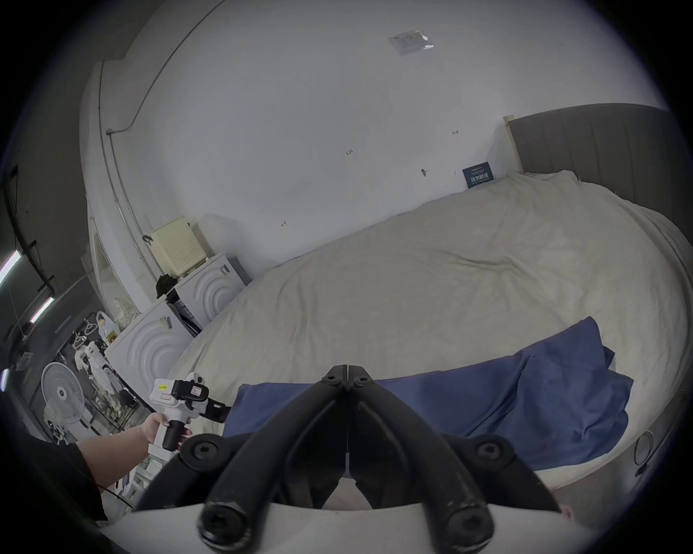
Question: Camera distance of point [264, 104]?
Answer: Estimated at 949 millimetres.

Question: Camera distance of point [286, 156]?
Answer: Estimated at 1128 millimetres.

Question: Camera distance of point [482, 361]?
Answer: Estimated at 237 millimetres.

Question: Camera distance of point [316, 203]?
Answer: Estimated at 1253 millimetres.

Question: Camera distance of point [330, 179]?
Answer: Estimated at 1157 millimetres.

